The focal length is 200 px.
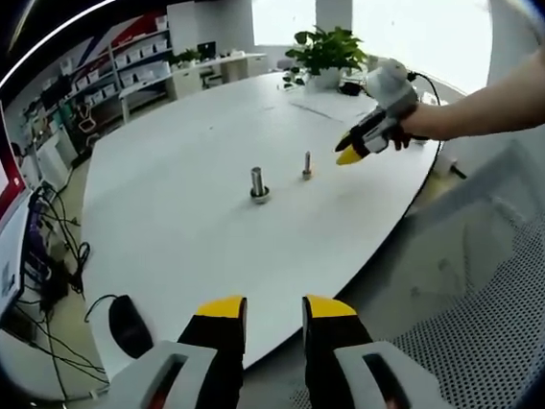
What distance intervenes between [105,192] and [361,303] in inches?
26.32

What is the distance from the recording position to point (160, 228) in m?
0.347

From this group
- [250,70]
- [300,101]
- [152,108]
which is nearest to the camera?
[300,101]

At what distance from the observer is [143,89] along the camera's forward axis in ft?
11.914

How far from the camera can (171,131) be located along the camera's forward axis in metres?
0.656

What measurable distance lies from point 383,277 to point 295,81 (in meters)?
0.885

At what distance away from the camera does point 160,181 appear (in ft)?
1.460

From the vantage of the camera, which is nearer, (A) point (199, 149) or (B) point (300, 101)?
(A) point (199, 149)

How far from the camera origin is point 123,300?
234 millimetres

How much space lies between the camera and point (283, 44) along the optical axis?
2854 millimetres

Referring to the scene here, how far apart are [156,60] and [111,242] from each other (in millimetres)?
5259

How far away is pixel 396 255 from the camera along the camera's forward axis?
0.284 meters

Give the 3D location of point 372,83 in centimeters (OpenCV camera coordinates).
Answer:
(14.1, -17.2, 22.4)

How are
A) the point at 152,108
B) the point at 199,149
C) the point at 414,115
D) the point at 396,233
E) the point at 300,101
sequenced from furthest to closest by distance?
the point at 152,108 → the point at 300,101 → the point at 199,149 → the point at 396,233 → the point at 414,115

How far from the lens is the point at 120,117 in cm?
356.4

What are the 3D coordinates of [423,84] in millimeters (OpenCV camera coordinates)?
(1703, -1358, 1514)

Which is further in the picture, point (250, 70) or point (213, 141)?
point (250, 70)

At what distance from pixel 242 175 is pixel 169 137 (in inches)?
14.95

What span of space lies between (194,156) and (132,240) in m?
0.278

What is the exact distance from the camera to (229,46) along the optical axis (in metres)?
3.586

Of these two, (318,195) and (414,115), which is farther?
(318,195)

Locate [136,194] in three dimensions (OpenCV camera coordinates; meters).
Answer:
(-0.335, -0.026, 0.422)

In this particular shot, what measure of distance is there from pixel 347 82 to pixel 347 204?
81.9 cm
